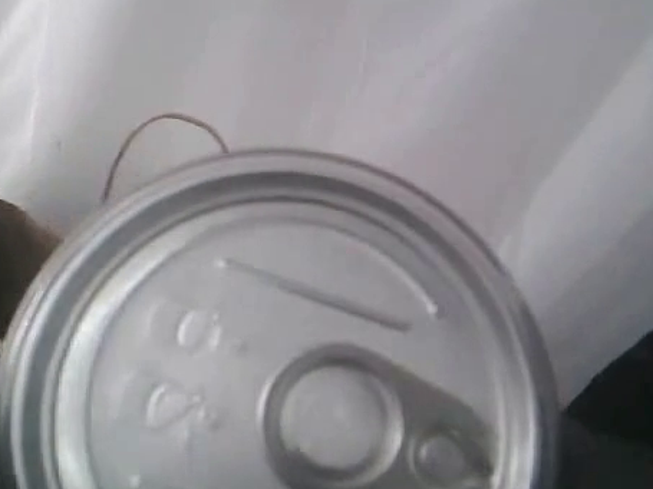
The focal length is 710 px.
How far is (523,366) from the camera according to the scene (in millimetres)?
113

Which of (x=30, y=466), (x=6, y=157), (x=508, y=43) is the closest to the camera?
(x=30, y=466)

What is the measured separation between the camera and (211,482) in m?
0.10

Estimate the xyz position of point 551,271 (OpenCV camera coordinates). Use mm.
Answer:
(231, 28, 751)

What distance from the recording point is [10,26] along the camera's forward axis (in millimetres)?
603

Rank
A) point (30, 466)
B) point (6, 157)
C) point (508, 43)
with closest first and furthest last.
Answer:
point (30, 466)
point (508, 43)
point (6, 157)

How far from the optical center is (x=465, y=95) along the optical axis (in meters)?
0.62

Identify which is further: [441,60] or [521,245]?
[521,245]

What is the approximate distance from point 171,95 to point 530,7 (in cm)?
30.9

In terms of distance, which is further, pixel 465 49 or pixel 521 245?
pixel 521 245

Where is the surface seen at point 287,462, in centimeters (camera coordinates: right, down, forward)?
(-0.6, 3.2, 10.3)

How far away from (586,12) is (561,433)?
0.53 meters

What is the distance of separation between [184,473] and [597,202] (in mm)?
648

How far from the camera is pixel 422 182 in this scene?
2.242 ft

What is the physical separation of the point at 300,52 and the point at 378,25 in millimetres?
68

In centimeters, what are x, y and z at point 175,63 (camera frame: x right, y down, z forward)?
(-13.1, -15.8, 60.9)

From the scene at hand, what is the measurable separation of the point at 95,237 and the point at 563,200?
63.6 cm

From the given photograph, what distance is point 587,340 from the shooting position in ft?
2.69

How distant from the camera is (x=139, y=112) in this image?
64.9 cm

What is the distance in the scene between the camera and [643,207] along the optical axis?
0.68m

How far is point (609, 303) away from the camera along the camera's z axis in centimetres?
77.5

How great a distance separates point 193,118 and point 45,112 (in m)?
0.15
